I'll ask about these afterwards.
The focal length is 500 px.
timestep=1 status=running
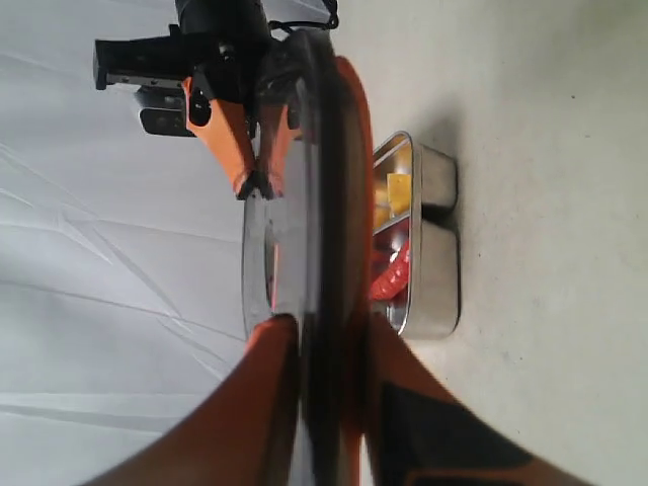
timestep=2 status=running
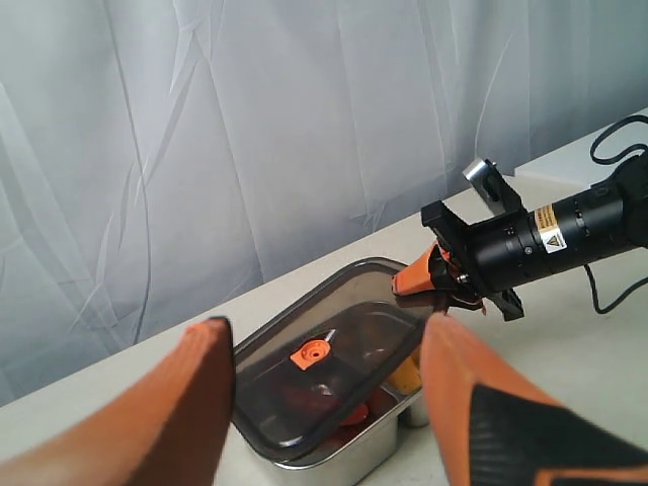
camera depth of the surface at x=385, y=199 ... 38.5 inches
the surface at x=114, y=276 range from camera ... 28.8 inches
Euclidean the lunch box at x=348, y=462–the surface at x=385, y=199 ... 24.5 inches
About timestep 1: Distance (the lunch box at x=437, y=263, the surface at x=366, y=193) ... 14.2 inches
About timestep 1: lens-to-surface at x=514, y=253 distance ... 16.1 inches
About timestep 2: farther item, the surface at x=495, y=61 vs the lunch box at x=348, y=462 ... the surface at x=495, y=61
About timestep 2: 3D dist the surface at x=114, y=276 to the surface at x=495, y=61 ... 33.2 inches
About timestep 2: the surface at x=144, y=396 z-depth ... 3.2 inches
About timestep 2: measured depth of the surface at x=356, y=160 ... 36.1 inches
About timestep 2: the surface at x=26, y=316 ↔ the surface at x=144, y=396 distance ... 27.8 inches
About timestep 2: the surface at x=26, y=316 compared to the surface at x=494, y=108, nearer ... the surface at x=26, y=316
